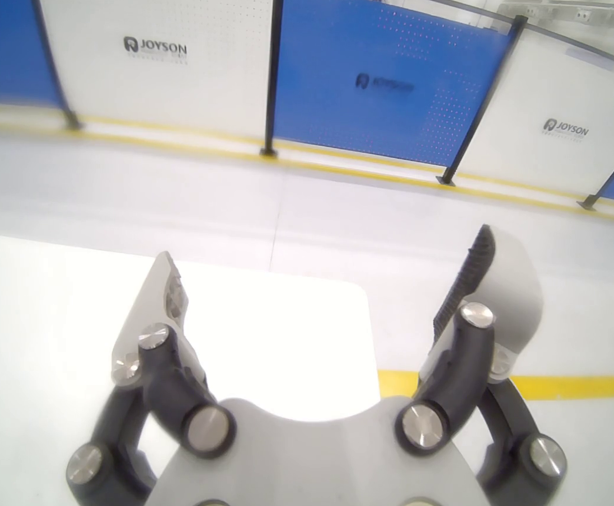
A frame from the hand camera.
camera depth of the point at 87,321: 39.2 cm
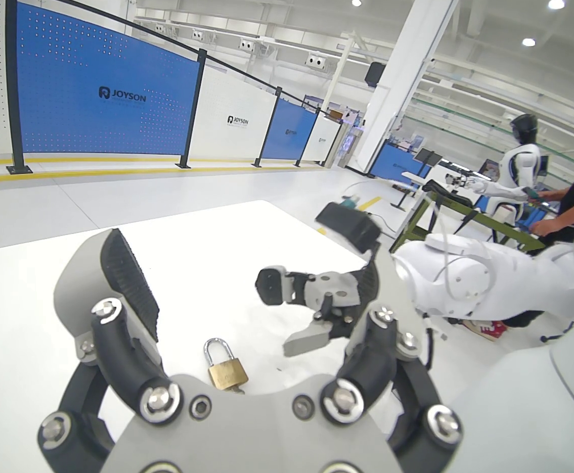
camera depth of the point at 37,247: 35.5 cm
